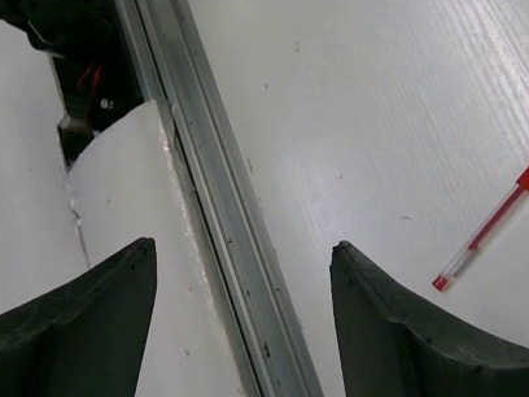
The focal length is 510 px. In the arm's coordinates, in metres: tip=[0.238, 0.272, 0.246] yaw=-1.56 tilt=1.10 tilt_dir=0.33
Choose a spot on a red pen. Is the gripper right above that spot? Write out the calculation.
Red pen: at (519, 193)
Going straight down, the gripper lands at: (434, 255)
Error right in the image ≈ 0.054 m
Error up in the image ≈ 0.037 m
Image right, in the arm's axes = (cos(yaw), sin(yaw)) = (cos(-1.56), sin(-1.56)) = (0.011, -1.000)
Image up, in the arm's axes = (-sin(yaw), cos(yaw)) = (1.000, 0.011)
Move = error right · image right + error up · image up = 0.054 · (0.011, -1.000) + 0.037 · (1.000, 0.011) = (0.038, -0.054) m
Target = tip + move = (0.238, 0.272) + (0.038, -0.054) = (0.276, 0.218) m
Length of the move = √(0.038² + (-0.054)²) = 0.066 m
Lined up (within 0.02 m)? 0.066 ≥ 0.02, so no
